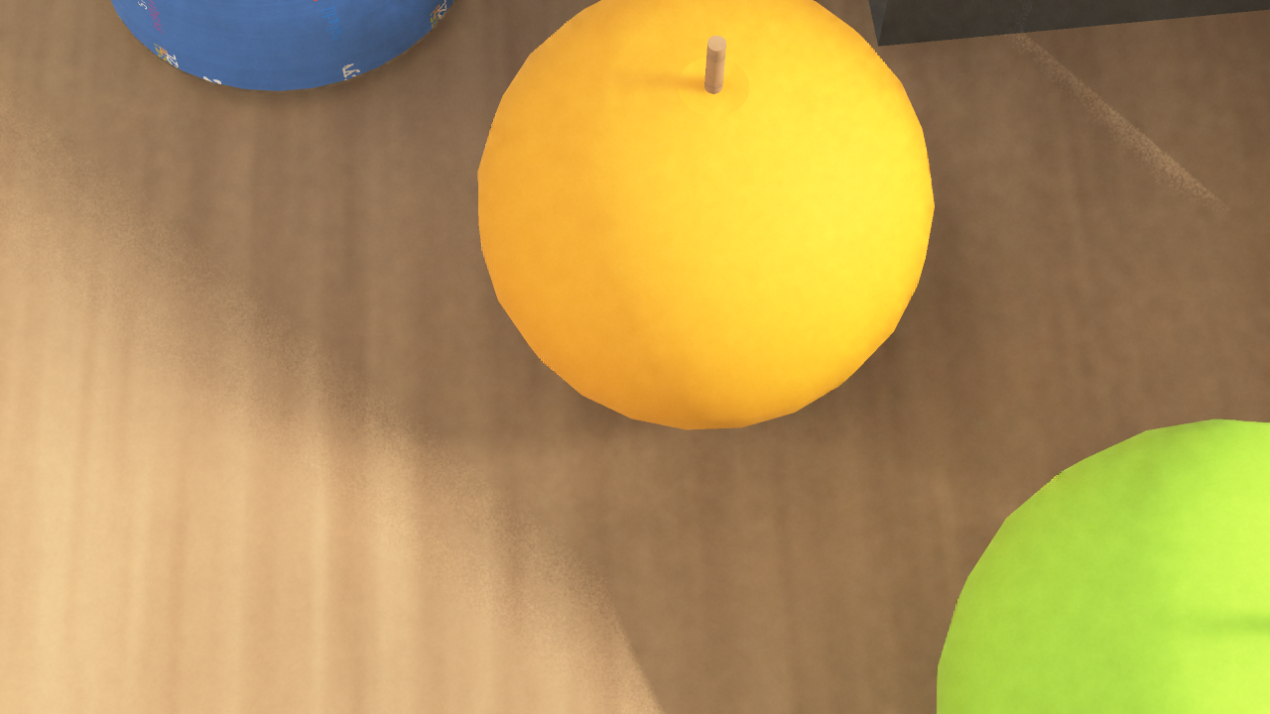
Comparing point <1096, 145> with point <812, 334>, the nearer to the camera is point <812, 334>.
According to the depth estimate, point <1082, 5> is 355 mm from the camera.
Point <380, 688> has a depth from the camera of 306 mm.
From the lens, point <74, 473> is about 321 mm away.
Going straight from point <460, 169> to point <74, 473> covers 81 mm.
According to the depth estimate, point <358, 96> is 353 mm from the camera.
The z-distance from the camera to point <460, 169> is 347 mm.
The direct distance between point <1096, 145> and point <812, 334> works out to 92 mm.
